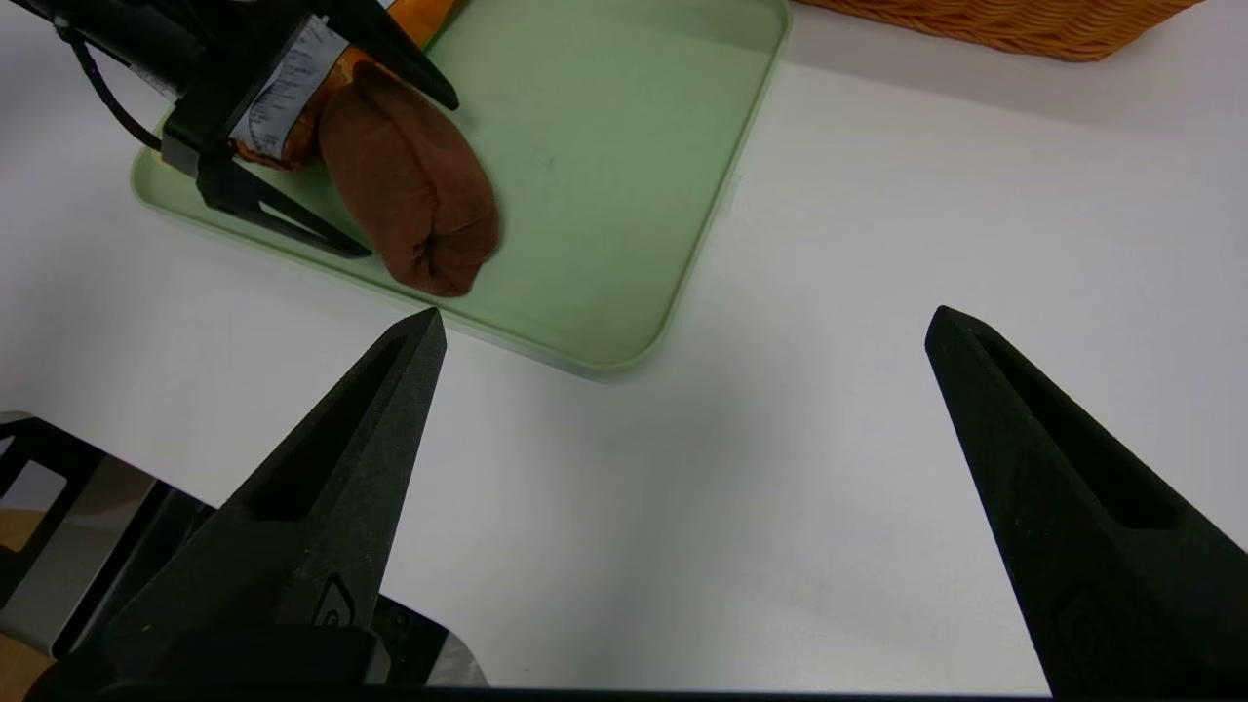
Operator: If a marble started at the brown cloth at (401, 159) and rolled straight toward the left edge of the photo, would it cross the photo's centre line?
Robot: No.
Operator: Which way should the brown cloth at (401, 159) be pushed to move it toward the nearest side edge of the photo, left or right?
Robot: Left.
